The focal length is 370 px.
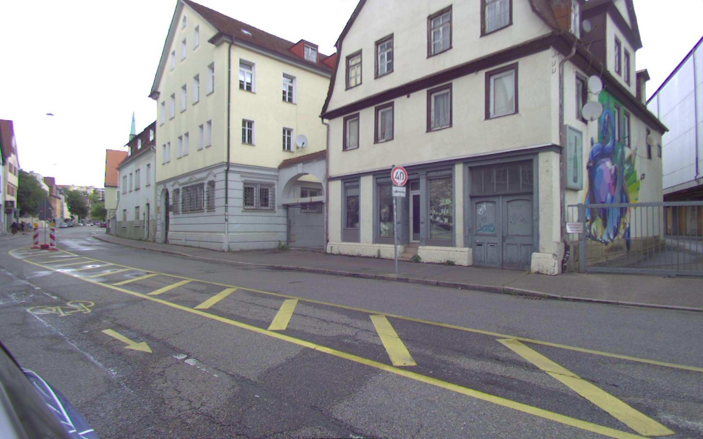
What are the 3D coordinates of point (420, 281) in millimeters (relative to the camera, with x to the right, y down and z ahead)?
(2013, 1671, 9908)

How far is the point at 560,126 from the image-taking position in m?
10.9

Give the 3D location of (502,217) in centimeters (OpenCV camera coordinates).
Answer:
(503, -4, 1177)

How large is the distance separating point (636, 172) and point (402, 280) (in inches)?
541

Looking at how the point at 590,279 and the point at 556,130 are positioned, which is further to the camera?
the point at 556,130

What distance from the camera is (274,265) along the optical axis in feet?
44.6

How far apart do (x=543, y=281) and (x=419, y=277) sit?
3.14 meters

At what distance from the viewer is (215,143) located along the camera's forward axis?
771 inches

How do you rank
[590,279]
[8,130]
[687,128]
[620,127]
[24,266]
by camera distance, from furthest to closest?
1. [8,130]
2. [687,128]
3. [620,127]
4. [24,266]
5. [590,279]

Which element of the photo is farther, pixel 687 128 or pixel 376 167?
pixel 687 128

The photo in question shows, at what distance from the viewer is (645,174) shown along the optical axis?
1719cm

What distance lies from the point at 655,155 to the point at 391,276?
1854 cm

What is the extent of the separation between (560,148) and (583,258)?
11.8 ft

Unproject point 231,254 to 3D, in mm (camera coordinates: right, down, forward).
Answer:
(-5701, 1752, 18222)

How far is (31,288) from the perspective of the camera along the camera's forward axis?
8.72 metres

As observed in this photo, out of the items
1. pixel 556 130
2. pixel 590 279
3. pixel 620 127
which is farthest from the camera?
pixel 620 127

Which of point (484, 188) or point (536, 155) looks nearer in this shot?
point (536, 155)

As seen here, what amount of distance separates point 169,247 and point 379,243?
15.1m

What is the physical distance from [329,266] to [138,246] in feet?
59.6

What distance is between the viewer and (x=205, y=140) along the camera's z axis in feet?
67.4

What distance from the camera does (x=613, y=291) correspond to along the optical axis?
817 cm

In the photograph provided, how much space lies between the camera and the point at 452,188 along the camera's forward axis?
13117 millimetres

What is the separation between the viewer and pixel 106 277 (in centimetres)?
1023
